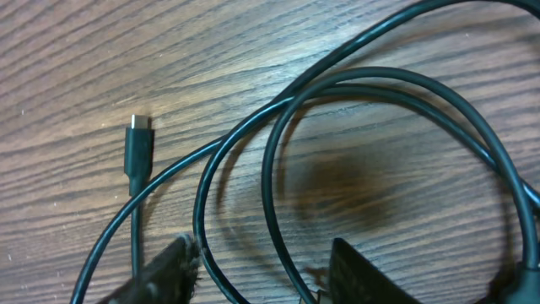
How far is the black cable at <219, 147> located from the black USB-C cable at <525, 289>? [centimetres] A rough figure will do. 13
